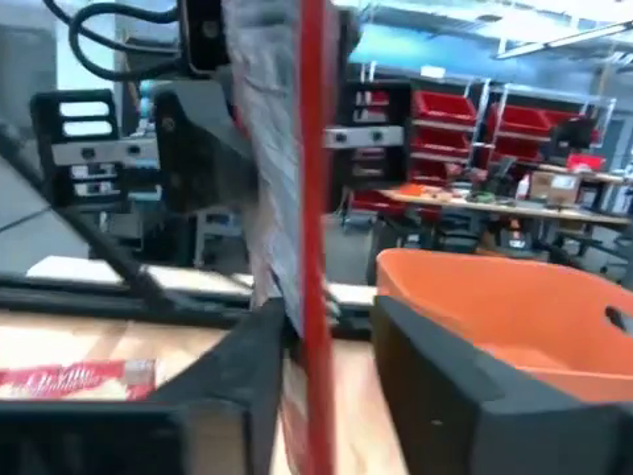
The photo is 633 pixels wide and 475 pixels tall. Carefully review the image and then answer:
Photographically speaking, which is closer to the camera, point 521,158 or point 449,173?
point 449,173

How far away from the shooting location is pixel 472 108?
12.108 ft

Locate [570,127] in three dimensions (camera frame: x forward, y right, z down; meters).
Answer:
(3.876, 2.203, -0.960)

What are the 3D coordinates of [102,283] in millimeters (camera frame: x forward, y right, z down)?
(528, -276, 59)

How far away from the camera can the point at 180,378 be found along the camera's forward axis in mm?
63

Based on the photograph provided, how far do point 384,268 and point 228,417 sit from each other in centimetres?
39.6

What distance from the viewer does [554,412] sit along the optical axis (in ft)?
0.151

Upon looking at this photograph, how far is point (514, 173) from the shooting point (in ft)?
11.258

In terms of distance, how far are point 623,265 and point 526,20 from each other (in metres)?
2.389

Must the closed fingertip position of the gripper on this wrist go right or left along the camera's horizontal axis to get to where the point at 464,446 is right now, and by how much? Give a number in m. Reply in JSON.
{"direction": "right", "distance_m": 0.019}

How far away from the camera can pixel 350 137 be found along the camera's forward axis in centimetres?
21.9

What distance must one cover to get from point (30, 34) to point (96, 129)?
3769 millimetres

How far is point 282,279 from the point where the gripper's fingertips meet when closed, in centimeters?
1.6

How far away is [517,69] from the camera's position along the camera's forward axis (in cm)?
425.9

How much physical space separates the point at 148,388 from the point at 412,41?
14.140ft

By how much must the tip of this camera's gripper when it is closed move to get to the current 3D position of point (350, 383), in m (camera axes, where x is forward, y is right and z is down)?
(0.328, 0.031, 0.130)

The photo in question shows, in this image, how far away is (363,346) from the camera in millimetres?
511

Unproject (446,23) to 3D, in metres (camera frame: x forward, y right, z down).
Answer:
(4.065, 1.199, -1.997)

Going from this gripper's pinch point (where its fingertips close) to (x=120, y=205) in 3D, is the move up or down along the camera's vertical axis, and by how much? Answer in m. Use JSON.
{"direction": "up", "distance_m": 0.034}

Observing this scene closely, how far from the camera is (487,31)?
411.2 cm

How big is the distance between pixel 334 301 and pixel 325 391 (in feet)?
1.540

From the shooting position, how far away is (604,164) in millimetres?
3630

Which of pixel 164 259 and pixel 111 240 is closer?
pixel 111 240

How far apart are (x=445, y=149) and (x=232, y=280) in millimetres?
3413

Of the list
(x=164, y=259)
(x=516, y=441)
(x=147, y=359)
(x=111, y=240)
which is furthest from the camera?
(x=164, y=259)

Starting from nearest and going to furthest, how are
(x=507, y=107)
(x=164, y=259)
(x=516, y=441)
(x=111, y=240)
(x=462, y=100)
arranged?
(x=516, y=441) < (x=111, y=240) < (x=164, y=259) < (x=462, y=100) < (x=507, y=107)
